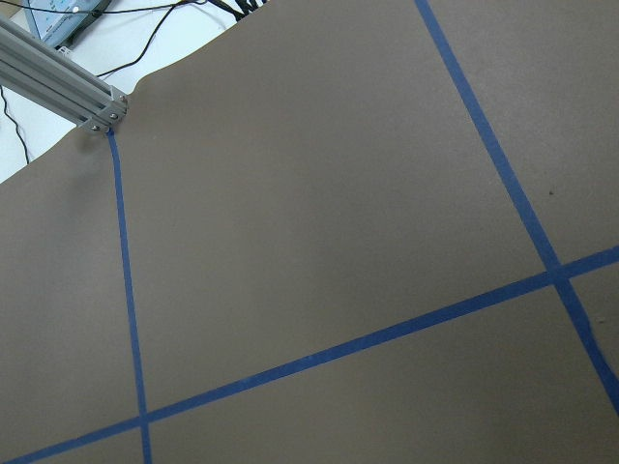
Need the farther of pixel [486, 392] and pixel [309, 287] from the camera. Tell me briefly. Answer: In this photo, of pixel [486, 392] and pixel [309, 287], the more distant one is pixel [309, 287].
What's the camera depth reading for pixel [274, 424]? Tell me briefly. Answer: Relative to the camera, pixel [274, 424] sits at a depth of 0.378 m.
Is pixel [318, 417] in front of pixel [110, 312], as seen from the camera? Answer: yes
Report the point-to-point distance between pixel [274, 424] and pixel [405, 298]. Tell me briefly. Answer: A string stretched from pixel [274, 424] to pixel [405, 298] would measure 0.155 m.
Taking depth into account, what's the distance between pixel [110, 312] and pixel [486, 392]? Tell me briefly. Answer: Measured point to point, pixel [110, 312] and pixel [486, 392] are 0.394 m apart.
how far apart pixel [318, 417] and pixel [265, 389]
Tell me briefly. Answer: distance from pixel [318, 417] to pixel [265, 389] is roughly 0.055 m
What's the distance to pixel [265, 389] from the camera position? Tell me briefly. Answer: The range from the camera to pixel [265, 389] is 0.390 m.
